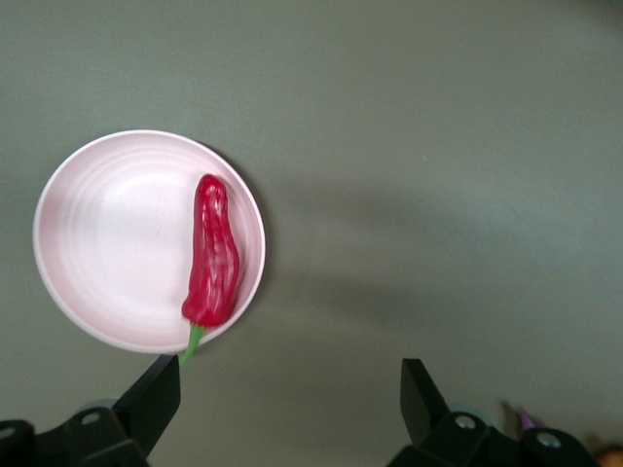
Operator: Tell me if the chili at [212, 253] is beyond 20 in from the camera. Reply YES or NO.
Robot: NO
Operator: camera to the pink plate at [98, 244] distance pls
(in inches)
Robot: 13.7 in
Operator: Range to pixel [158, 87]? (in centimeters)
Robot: 33.3 cm
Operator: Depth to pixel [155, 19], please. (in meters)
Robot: 0.324 m
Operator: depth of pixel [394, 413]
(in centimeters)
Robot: 40.3 cm
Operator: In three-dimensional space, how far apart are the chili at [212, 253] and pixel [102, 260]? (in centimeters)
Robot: 11.6 cm
